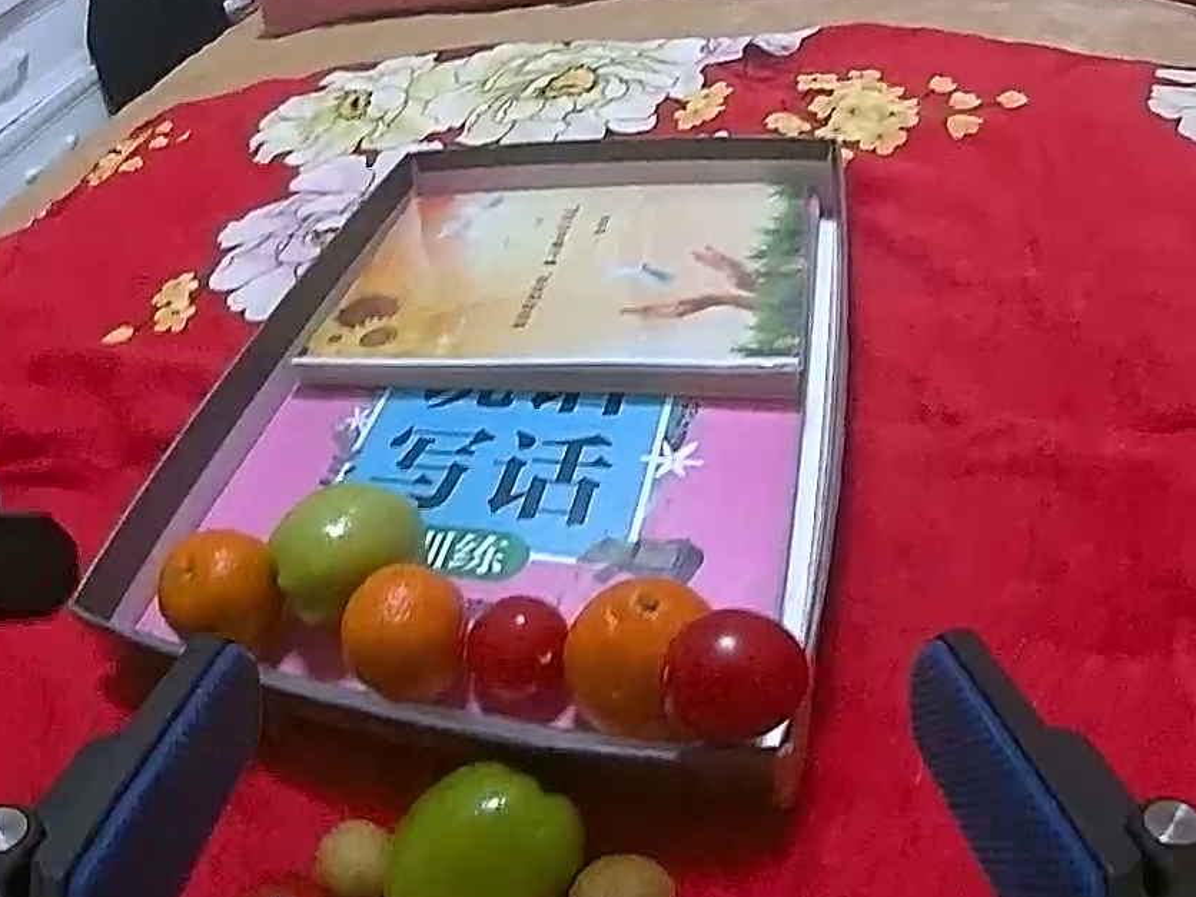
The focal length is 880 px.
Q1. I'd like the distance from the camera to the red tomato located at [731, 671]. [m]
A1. 0.172 m

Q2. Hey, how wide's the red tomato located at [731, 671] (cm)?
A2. 3.0 cm

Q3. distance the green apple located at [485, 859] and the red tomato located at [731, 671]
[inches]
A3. 2.8 in

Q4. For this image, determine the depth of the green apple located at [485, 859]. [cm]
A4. 17.7 cm

